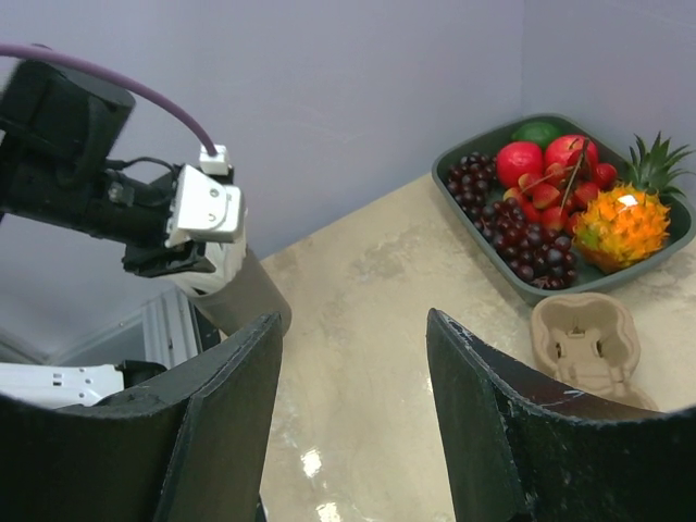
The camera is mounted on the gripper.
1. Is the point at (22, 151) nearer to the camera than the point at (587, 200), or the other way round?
The point at (22, 151).
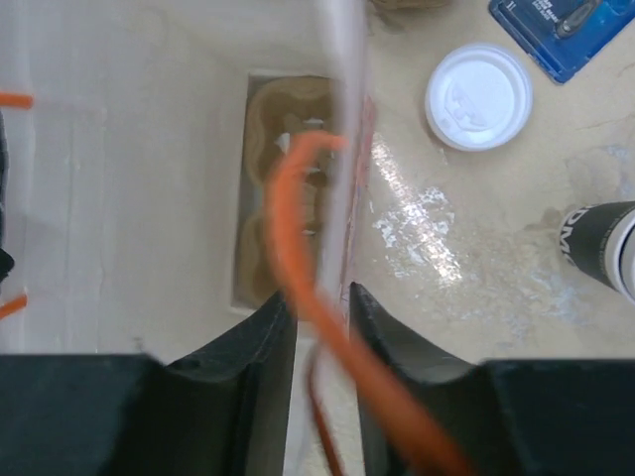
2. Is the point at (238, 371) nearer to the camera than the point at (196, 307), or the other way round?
The point at (238, 371).
